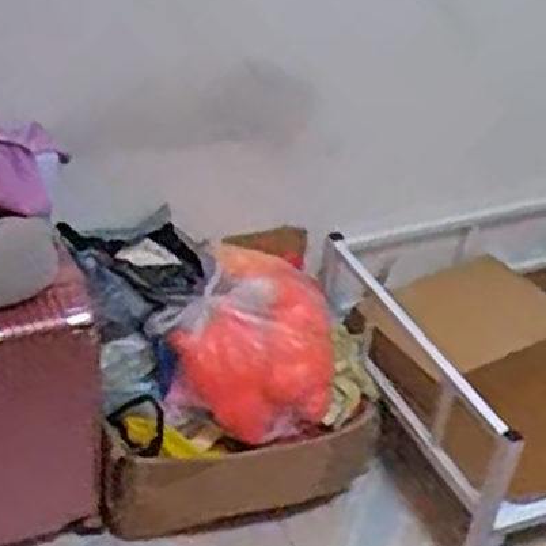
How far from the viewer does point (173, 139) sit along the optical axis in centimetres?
158.8

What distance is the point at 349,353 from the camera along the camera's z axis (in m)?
1.761

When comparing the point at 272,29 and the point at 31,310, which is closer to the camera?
the point at 31,310

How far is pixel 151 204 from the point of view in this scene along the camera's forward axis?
1.620 metres

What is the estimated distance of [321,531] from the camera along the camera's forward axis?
190.5 cm

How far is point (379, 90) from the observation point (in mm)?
1737

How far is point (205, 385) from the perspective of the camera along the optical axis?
156.8cm

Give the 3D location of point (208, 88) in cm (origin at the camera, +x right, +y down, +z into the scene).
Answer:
(-9.9, -27.6, 156.6)

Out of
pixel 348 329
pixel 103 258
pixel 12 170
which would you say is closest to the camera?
pixel 12 170

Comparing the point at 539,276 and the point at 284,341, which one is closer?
the point at 284,341

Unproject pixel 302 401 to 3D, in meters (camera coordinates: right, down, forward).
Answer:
(0.045, 0.200, 1.597)

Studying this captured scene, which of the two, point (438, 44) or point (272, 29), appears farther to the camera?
point (438, 44)

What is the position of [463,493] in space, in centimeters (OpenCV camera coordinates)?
(31.2, 36.4, 170.6)

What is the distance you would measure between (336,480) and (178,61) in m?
0.721

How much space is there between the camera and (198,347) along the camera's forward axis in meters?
1.546

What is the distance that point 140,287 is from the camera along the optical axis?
1516 mm

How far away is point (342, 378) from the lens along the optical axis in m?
1.729

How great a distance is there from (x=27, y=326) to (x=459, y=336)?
895 mm

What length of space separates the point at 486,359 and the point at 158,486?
26.61 inches

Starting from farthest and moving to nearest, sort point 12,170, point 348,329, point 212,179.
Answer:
1. point 348,329
2. point 212,179
3. point 12,170

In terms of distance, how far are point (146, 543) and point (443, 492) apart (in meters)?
0.538

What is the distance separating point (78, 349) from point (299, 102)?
0.555 m

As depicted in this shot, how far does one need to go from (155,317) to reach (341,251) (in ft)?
1.590
